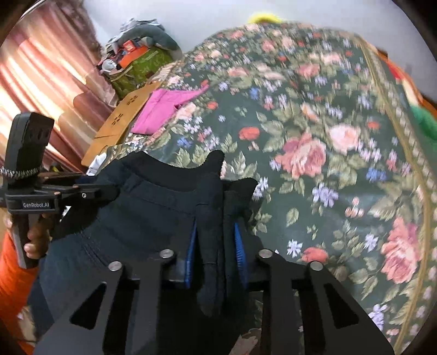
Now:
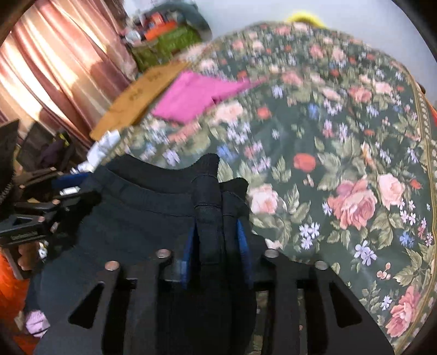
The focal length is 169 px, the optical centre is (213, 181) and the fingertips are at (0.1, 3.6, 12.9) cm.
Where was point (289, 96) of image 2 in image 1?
[232, 87]
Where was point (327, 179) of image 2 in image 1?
[272, 142]
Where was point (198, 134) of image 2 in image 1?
[162, 134]
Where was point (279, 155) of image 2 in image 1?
[226, 133]
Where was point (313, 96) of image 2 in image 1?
[254, 81]
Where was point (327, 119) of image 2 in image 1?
[267, 95]
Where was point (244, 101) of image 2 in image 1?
[196, 101]
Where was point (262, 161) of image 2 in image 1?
[212, 141]
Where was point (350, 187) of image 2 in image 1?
[295, 143]
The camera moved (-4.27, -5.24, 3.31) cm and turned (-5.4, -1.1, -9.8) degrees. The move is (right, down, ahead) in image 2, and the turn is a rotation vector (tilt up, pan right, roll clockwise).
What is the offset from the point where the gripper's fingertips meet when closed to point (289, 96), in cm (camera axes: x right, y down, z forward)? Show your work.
Match in image 1: (232, 87)
Lens distortion: too large to triangulate
Depth by eye ≈ 20.4 cm
Right of the camera ≈ 10.9 cm
Down from the camera ≈ -12.3 cm
Offset = (right, down, depth) − fingertips = (10.9, -12.3, 20.4) − (0.1, 3.6, 12.9) = (10.8, -15.9, 7.5) cm
Between the fingers? no
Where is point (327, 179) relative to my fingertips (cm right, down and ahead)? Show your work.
Match in image 1: (272, 142)
Lens distortion: too large to triangulate
Depth by eye ≈ 16.1 cm
Right of the camera ≈ 12.9 cm
Down from the camera ≈ -0.2 cm
Offset = (right, down, depth) − fingertips = (12.9, -0.2, 16.1) − (0.1, 3.6, 12.9) = (12.8, -3.8, 3.2) cm
Between the fingers? no
